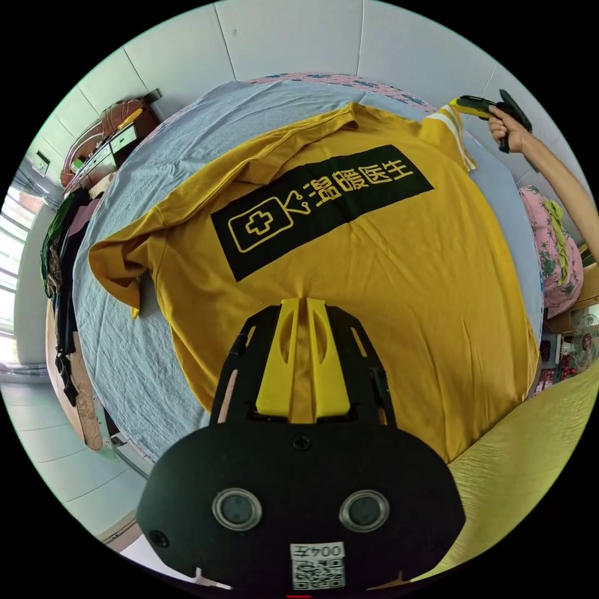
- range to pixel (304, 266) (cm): 21.4
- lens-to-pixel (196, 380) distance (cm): 18.1
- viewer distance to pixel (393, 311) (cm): 20.1
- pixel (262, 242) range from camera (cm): 22.2
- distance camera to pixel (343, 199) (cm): 22.3
